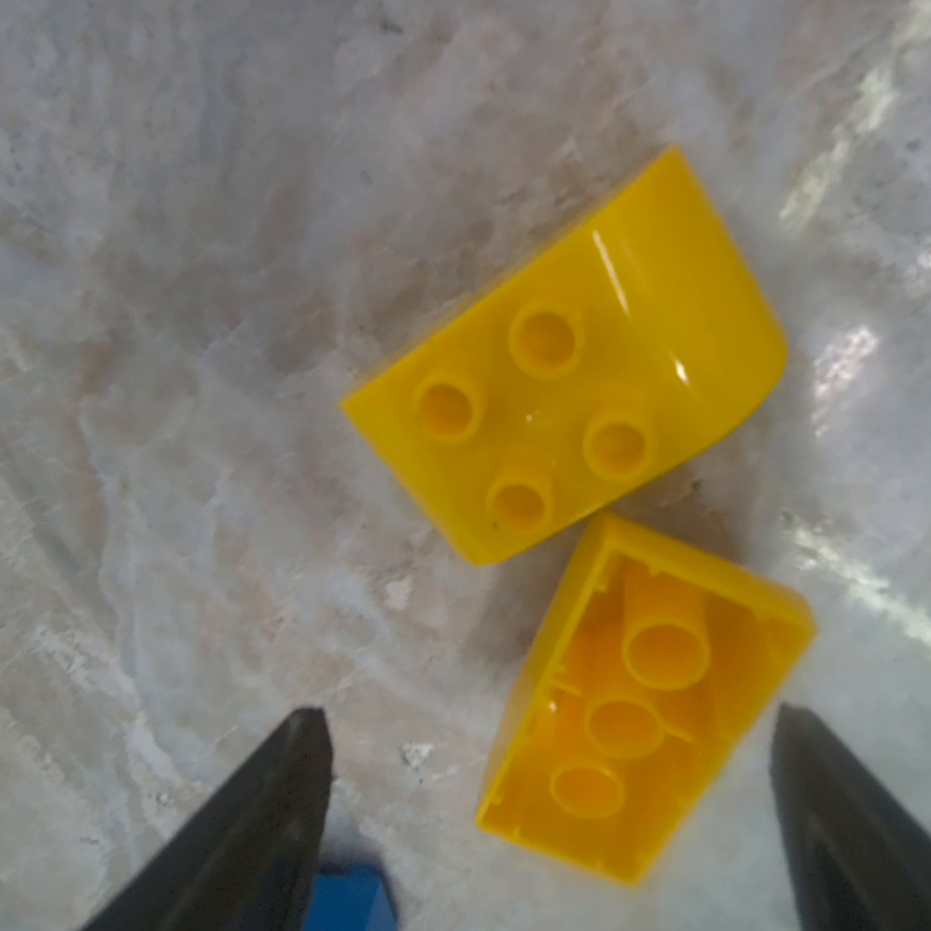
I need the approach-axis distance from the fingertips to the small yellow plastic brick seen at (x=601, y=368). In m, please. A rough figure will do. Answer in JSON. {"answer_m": 0.01}
